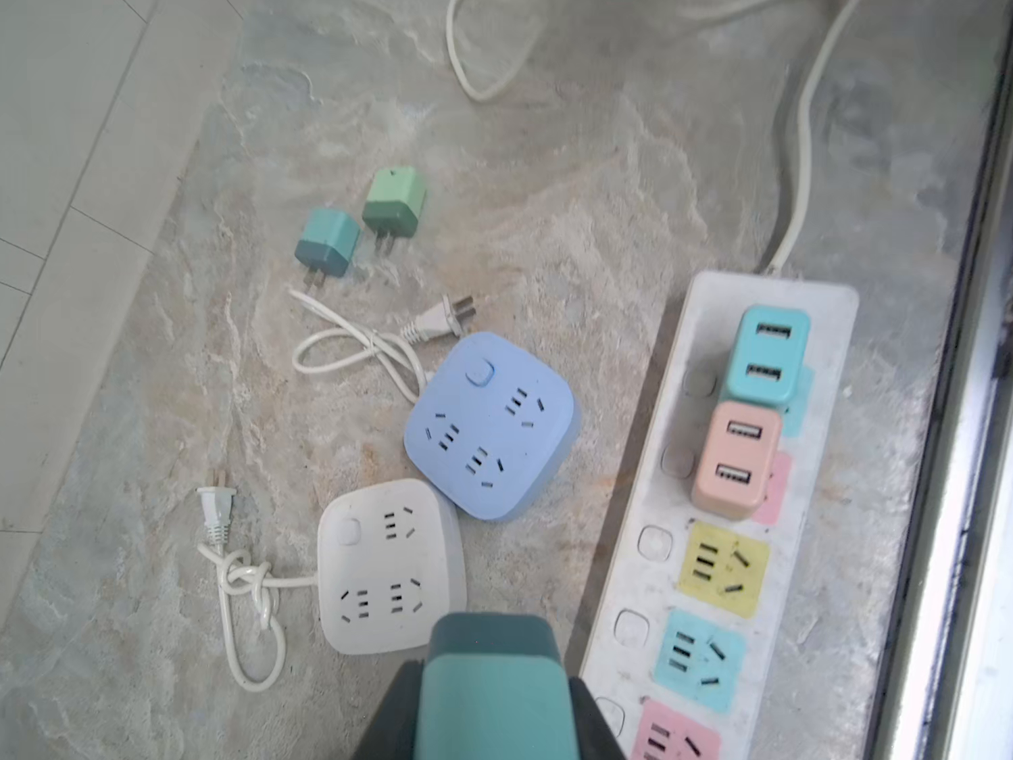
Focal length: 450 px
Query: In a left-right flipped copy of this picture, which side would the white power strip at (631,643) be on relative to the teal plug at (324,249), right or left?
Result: left
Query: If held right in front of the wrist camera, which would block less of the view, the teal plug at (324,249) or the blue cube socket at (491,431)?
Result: the teal plug
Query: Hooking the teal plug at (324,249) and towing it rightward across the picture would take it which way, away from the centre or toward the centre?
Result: toward the centre
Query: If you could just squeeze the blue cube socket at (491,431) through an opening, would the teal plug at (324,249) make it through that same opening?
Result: yes
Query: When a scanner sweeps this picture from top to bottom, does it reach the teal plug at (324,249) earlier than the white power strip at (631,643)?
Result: yes
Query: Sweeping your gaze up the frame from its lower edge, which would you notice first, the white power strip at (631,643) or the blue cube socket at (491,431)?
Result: the white power strip
